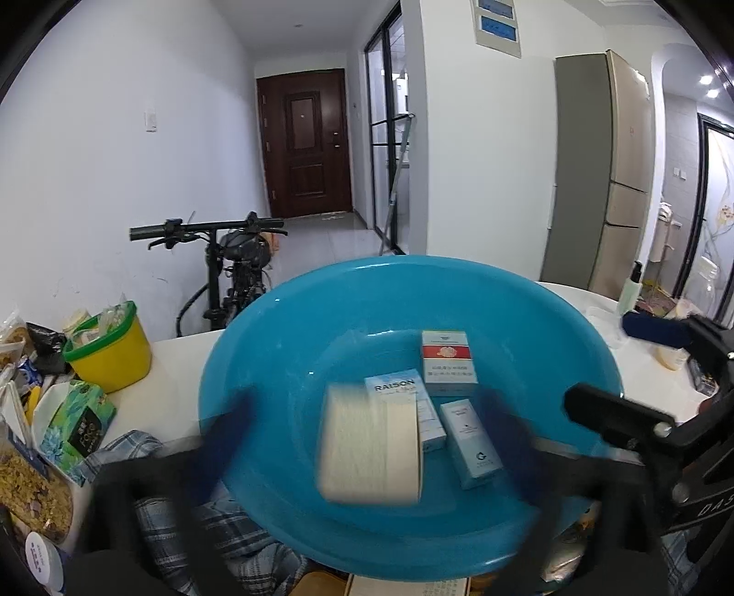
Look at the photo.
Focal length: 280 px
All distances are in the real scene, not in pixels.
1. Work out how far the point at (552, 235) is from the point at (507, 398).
Roughly 1.83 m
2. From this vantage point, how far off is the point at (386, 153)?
Roughly 2.38 m
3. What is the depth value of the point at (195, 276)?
Roughly 1.28 m
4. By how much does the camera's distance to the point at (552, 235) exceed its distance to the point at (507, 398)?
Roughly 1.32 m
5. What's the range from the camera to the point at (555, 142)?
Roughly 1.26 m
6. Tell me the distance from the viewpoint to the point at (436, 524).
Roughly 0.17 m
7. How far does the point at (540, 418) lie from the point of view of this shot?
Roughly 0.22 m
